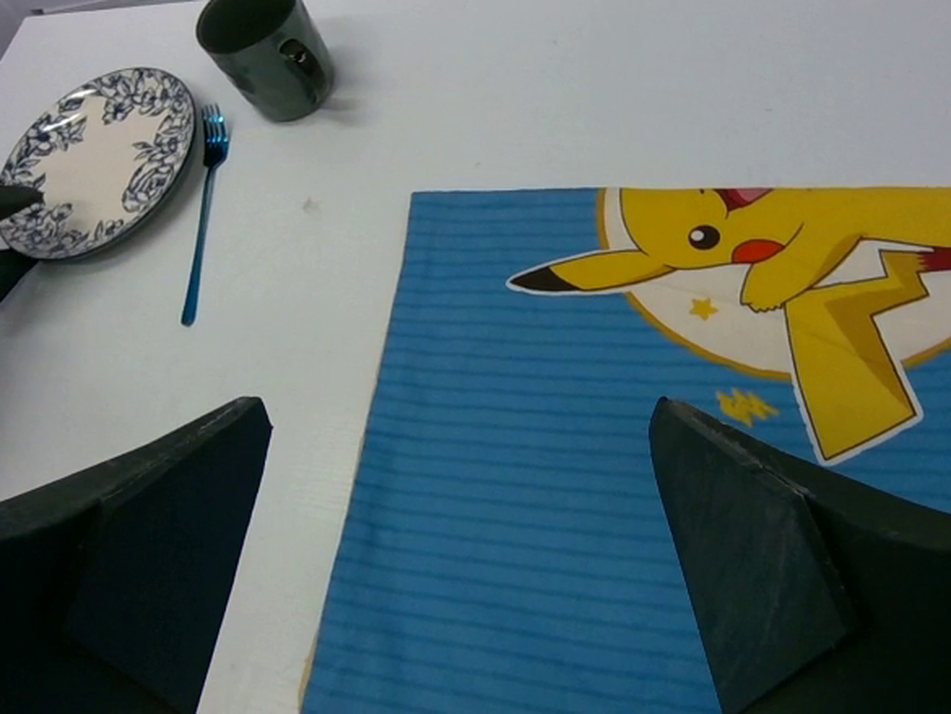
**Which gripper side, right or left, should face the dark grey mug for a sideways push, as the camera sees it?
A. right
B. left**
B. left

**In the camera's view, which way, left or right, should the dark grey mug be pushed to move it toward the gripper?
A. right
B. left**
A. right

